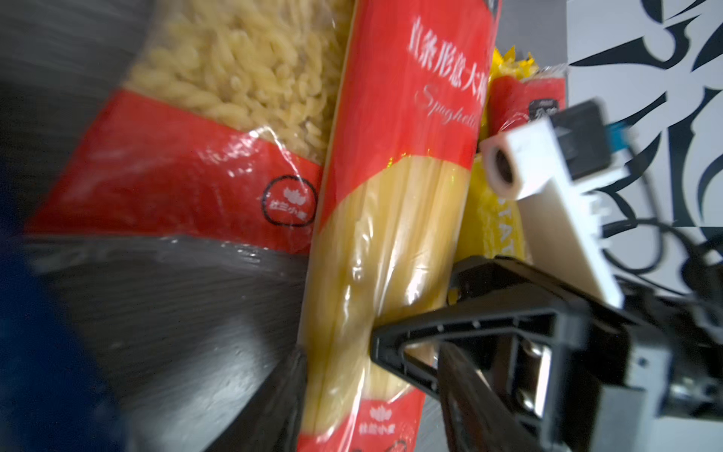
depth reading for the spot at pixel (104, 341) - 8 cm
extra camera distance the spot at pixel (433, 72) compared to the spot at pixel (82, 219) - 4 cm
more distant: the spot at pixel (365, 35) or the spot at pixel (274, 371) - the spot at pixel (365, 35)
